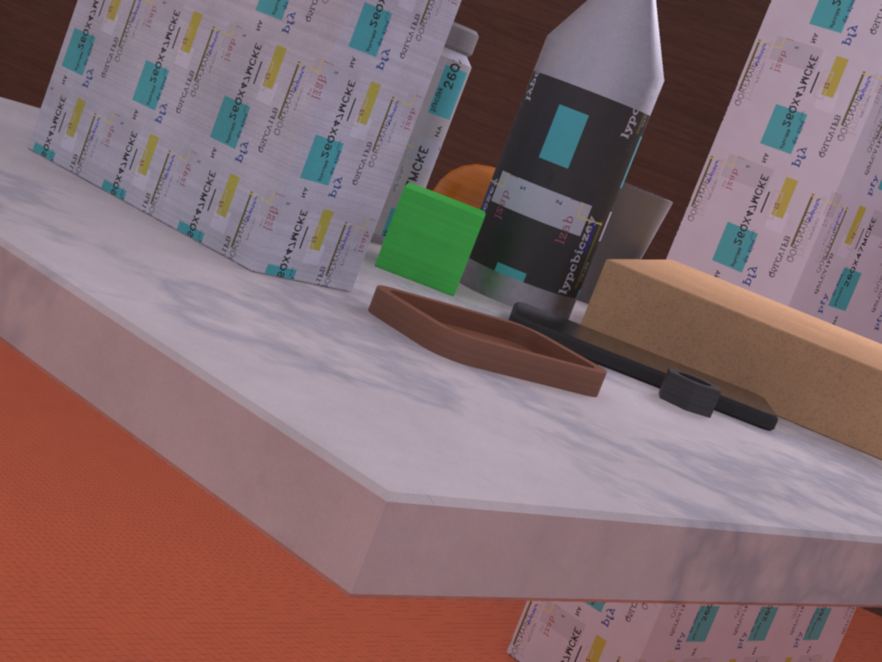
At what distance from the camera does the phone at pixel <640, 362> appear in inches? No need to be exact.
approximately 31 in

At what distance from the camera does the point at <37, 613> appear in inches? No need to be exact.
approximately 76 in

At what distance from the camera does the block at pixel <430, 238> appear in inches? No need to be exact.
approximately 33 in

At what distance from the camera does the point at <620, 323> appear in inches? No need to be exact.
approximately 35 in

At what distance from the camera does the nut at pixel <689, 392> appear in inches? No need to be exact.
approximately 30 in

